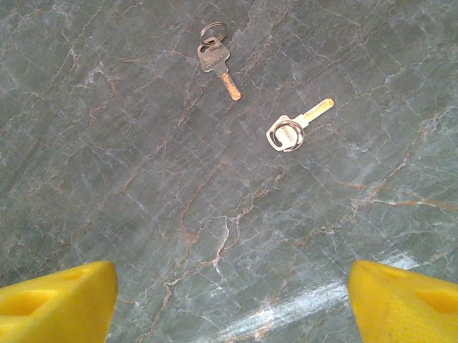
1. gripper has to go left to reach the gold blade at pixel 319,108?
No
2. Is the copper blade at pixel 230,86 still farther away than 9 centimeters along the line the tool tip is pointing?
Yes
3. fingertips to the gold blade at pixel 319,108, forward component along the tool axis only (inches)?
5
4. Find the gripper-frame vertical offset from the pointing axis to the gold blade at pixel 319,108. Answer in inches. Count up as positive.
1
